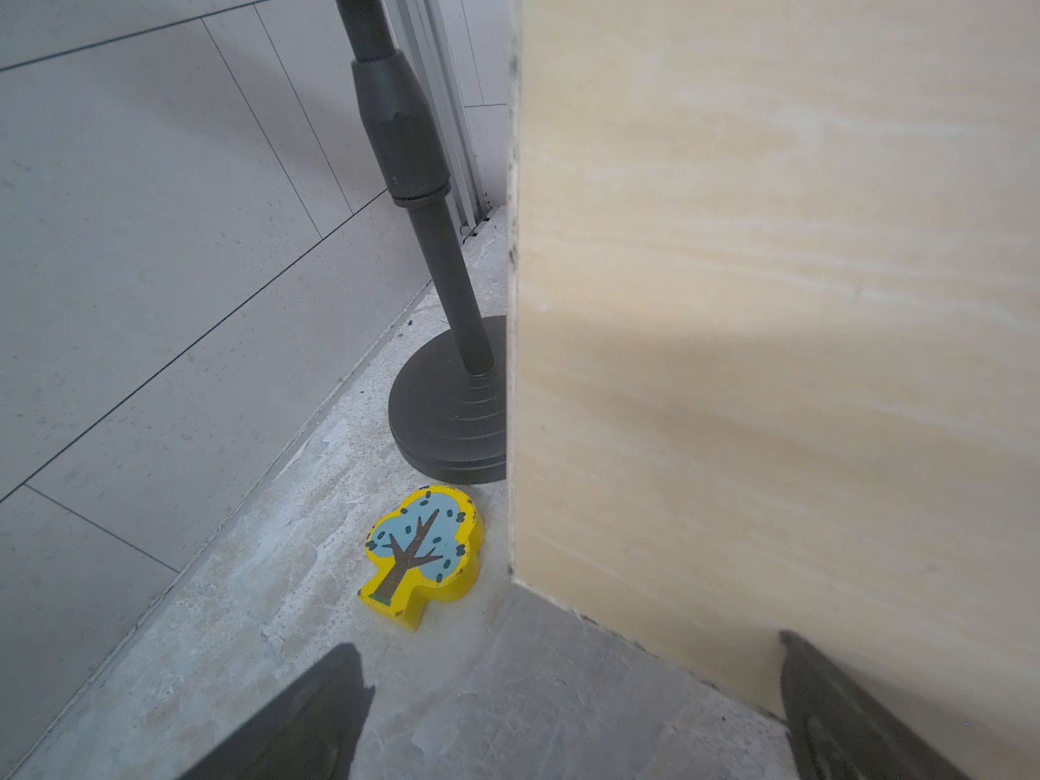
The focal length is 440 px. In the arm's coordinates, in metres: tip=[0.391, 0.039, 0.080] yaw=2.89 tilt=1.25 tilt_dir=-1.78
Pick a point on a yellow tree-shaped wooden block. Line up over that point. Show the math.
Yellow tree-shaped wooden block: at (419, 558)
Going straight down, the gripper lands at: (598, 731)
Error right in the picture ~ -0.079 m
Error up in the picture ~ 0.063 m
Picture right, in the arm's axes = (cos(yaw), sin(yaw)) = (cos(2.89), sin(2.89)) = (-0.969, 0.249)
Picture up, in the arm's axes = (-sin(yaw), cos(yaw)) = (-0.249, -0.969)
Move = error right * picture right + error up * picture up = -0.079 * (-0.969, 0.249) + 0.063 * (-0.249, -0.969) = (0.061, -0.081) m
Target = tip + move = (0.391, 0.039) + (0.061, -0.081) = (0.452, -0.042) m
Length of the move = sqrt(0.061**2 + (-0.081)**2) = 0.101 m
Lined up to begin with (within 0.02 m)? 0.101 >= 0.02, so no
